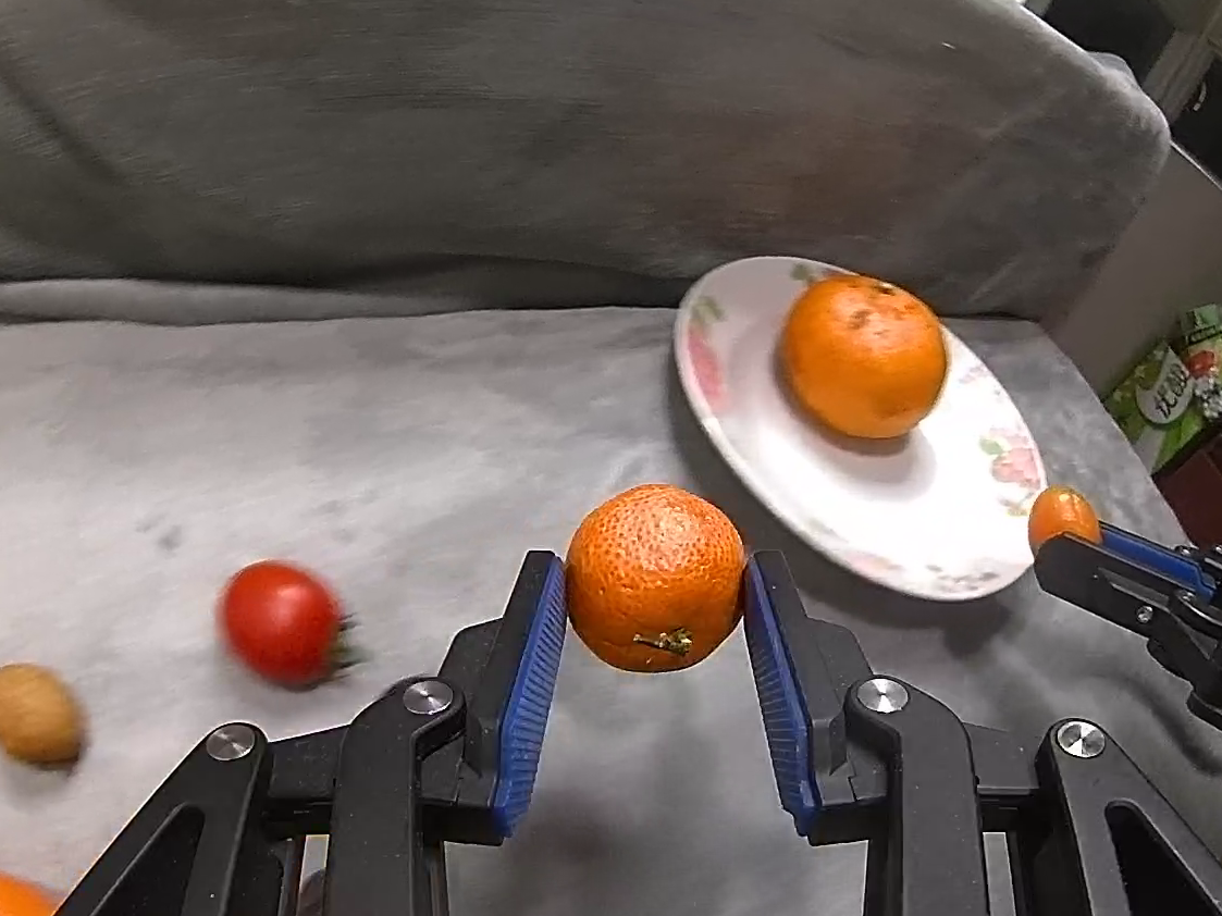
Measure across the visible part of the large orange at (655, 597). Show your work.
Physical span ~ 3.7 cm
Edge pixels: (655, 484), (655, 670)
Span in pixels = 670 - 484 = 186 px
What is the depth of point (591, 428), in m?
0.242
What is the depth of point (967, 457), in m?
0.288
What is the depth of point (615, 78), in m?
0.201
